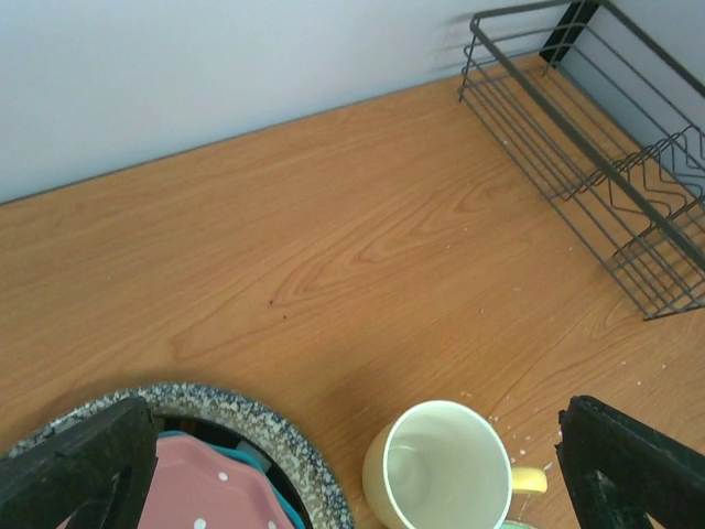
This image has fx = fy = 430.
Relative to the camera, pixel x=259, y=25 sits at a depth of 0.395 m.
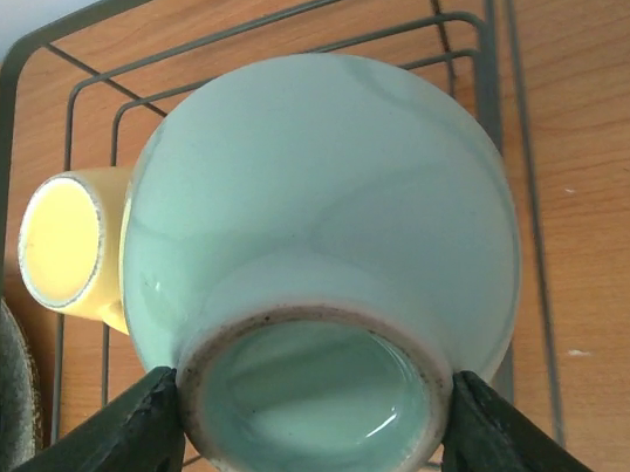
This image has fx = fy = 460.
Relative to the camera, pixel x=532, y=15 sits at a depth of 0.225 m.
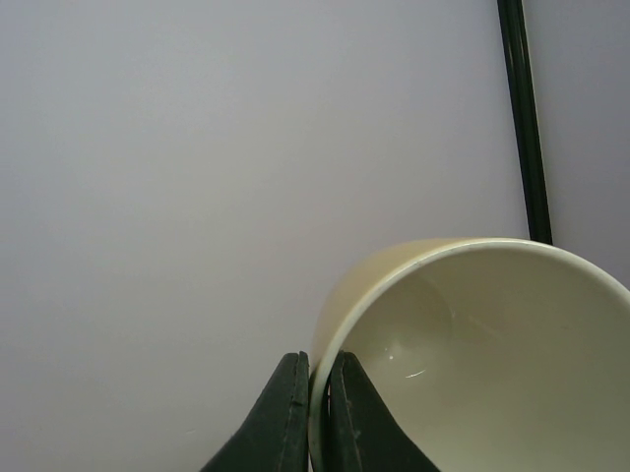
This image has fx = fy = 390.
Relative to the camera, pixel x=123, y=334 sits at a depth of 0.460 m.
